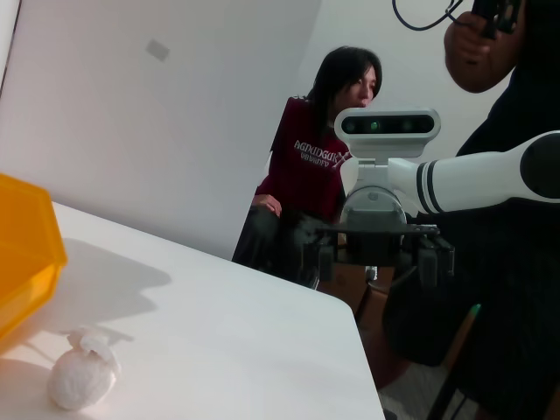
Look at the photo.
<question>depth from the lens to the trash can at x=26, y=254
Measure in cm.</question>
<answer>49.9 centimetres</answer>
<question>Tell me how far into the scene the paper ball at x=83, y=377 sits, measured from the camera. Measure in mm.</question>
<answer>398 millimetres</answer>
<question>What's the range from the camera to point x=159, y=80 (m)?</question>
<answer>0.793 metres</answer>
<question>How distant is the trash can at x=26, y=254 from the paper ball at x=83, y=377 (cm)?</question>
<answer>15.8 centimetres</answer>
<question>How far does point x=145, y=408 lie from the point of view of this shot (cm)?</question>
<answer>44.7 centimetres</answer>
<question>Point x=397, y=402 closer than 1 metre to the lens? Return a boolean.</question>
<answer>false</answer>
